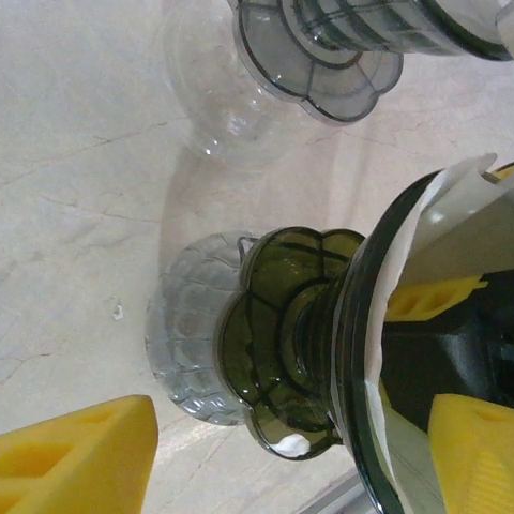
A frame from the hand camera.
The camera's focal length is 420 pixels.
On the wrist cam picture, the white coffee filter at column 478, row 229 is away from where the fingers aim, vertically, by 2.1 cm up.
The side of the gripper that the white coffee filter at column 478, row 229 is on is the right.
In the left-right direction, the dark olive dripper at column 286, row 354 is displaced from the claw by 0.2 cm to the left.
The white coffee filter at column 478, row 229 has a depth from the camera of 13.6 cm.
